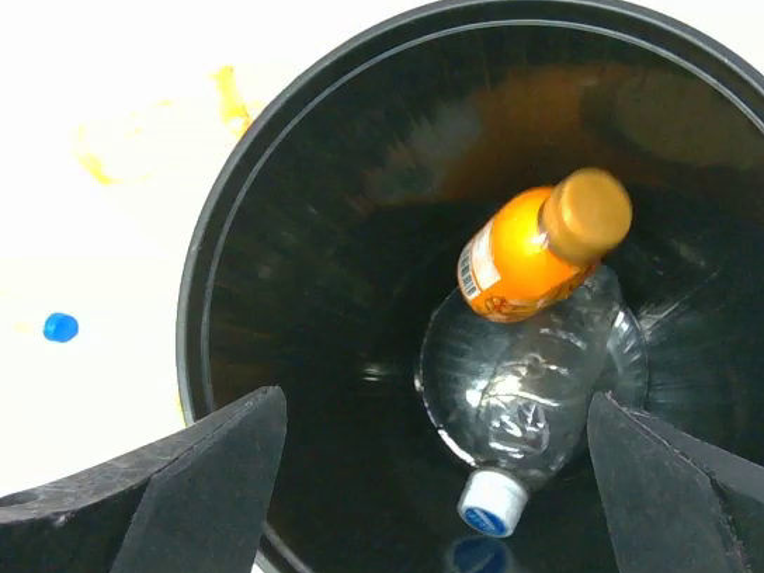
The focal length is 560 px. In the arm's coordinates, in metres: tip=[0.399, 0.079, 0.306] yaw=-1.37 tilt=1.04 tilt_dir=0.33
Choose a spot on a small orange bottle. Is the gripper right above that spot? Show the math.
Small orange bottle: pixel (544, 242)
Going straight down, the gripper lands at: (508, 412)
Error right in the image: about 0.027 m
Error up in the image: about 0.077 m
Image right, in the arm's axes = (cos(yaw), sin(yaw)) = (cos(-1.37), sin(-1.37)) = (0.199, -0.980)
Image up, in the arm's axes = (-sin(yaw), cos(yaw)) = (0.980, 0.199)
Move = error right * image right + error up * image up = 0.027 * (0.199, -0.980) + 0.077 * (0.980, 0.199) = (0.081, -0.011) m
New position = tip + move = (0.399, 0.079) + (0.081, -0.011) = (0.480, 0.068) m
Length of the move = sqrt(0.081^2 + (-0.011)^2) = 0.082 m
Lined up (within 0.02 m)? 0.082 >= 0.02, so no
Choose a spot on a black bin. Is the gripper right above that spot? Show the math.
Black bin: pixel (341, 212)
Going straight down, the gripper lands at: (508, 412)
Error right in the image: about -0.070 m
Error up in the image: about 0.095 m
Image right, in the arm's axes = (cos(yaw), sin(yaw)) = (cos(-1.37), sin(-1.37)) = (0.199, -0.980)
Image up, in the arm's axes = (-sin(yaw), cos(yaw)) = (0.980, 0.199)
Move = error right * image right + error up * image up = -0.070 * (0.199, -0.980) + 0.095 * (0.980, 0.199) = (0.079, 0.088) m
New position = tip + move = (0.399, 0.079) + (0.079, 0.088) = (0.478, 0.167) m
Length of the move = sqrt(0.079^2 + 0.088^2) = 0.118 m
Lined up (within 0.02 m)? 0.118 >= 0.02, so no
